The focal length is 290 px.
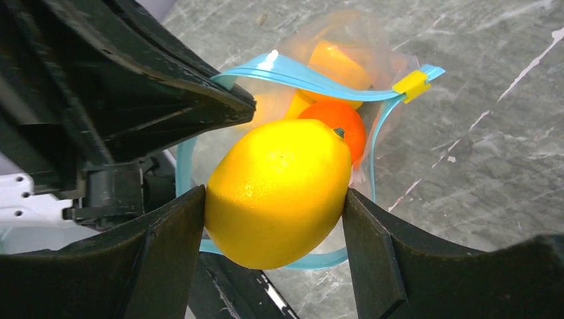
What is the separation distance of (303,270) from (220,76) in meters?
0.280

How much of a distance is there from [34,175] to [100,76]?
49mm

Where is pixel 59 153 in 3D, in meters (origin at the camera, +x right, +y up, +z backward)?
(-0.096, 0.002, -0.121)

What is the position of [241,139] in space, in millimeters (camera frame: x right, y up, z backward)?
(-22, 9, -140)

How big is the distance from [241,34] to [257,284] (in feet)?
1.199

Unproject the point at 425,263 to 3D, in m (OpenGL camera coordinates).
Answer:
(0.029, -0.022, -0.060)

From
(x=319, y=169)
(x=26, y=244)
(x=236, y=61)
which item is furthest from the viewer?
(x=26, y=244)

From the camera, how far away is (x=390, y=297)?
0.266ft

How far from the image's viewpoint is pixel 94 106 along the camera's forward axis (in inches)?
4.61

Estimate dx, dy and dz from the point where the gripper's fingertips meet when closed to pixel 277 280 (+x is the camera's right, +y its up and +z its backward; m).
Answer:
(-0.006, -0.135, -0.214)

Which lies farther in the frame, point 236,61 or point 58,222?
point 236,61

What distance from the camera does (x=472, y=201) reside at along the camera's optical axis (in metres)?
0.296

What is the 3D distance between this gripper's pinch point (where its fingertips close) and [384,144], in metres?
0.228

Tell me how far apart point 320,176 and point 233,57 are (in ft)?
1.226

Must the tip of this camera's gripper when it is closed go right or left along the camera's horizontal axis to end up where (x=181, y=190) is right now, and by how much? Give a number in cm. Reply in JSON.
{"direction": "left", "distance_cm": 6.5}

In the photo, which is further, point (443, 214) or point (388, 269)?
point (443, 214)

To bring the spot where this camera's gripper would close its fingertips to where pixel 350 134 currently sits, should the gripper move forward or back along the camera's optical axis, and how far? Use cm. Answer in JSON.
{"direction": "forward", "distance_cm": 14.3}

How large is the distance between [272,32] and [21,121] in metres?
0.380

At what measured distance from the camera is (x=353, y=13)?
0.380 m

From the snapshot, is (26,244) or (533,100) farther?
(26,244)

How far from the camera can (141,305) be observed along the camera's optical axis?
0.081 meters

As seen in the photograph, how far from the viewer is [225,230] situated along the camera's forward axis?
129mm

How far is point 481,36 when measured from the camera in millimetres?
317

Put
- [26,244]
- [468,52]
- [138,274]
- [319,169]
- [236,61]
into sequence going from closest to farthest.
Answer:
[138,274] < [319,169] < [468,52] < [236,61] < [26,244]

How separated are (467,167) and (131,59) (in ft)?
1.053

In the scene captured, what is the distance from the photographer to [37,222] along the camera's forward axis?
29.1cm

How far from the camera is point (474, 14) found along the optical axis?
0.323 m
